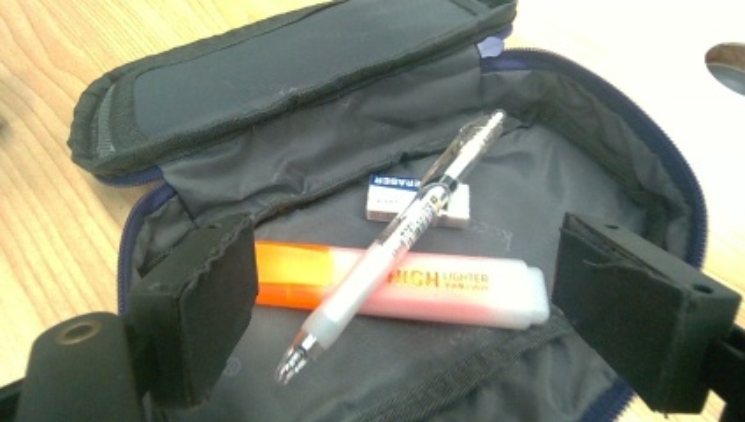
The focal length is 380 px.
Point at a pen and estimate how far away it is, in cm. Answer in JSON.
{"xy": [322, 329], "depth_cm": 11.9}
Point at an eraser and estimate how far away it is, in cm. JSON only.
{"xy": [392, 189], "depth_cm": 16.4}
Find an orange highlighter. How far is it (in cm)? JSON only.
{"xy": [455, 289], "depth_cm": 13.7}
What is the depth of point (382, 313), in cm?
14.0
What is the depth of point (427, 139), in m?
0.191
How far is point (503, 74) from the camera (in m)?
0.185
